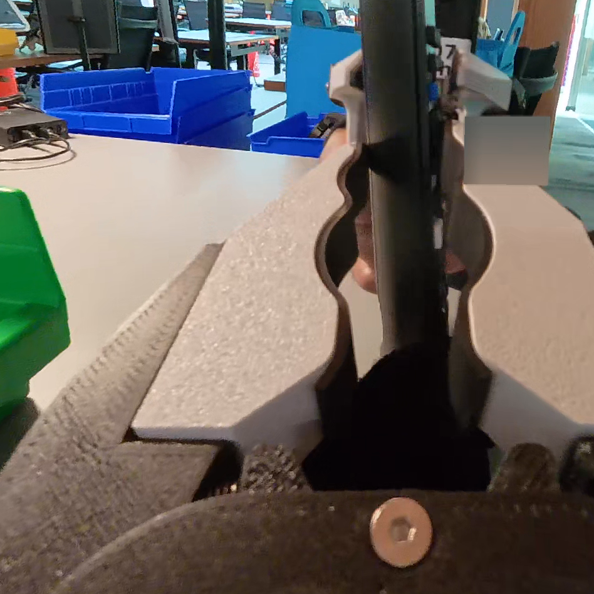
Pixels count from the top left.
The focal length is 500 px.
is the surface at [340, 573] nearer to camera compared to the surface at [149, 153]
Reply YES or NO.
Answer: YES
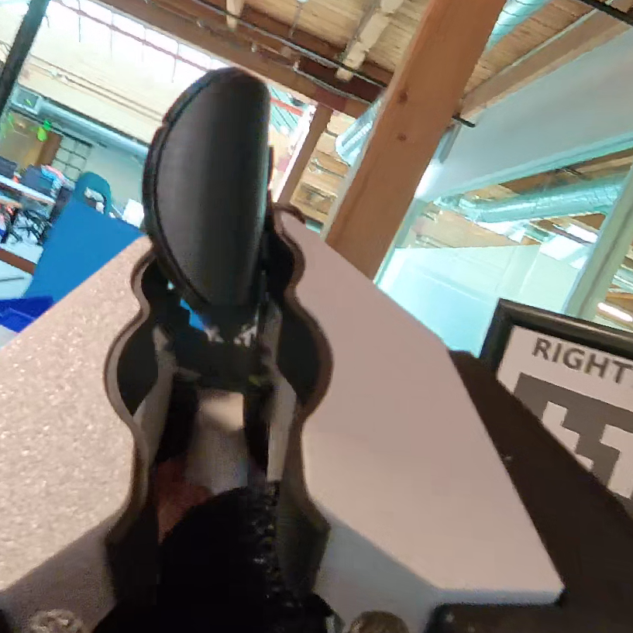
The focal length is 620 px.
is the surface at [34, 312] nearer to camera compared to the surface at [571, 586]
Reply YES or NO.
Answer: NO
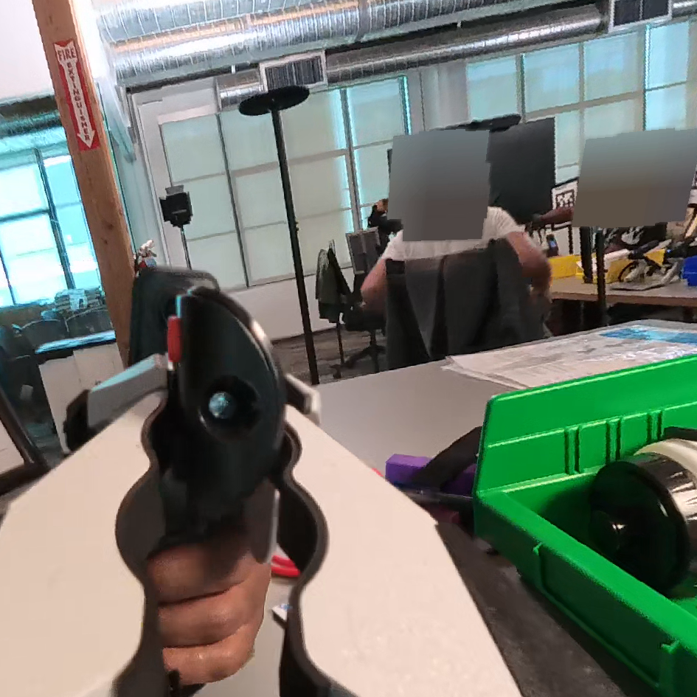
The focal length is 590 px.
is the surface at [579, 408] nearer to camera compared to the surface at [209, 9]
Reply YES or NO.
Answer: YES
